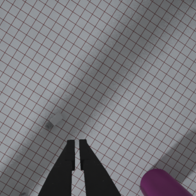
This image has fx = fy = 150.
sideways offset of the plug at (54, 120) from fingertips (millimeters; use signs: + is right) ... -40
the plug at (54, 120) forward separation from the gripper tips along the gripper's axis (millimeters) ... 136
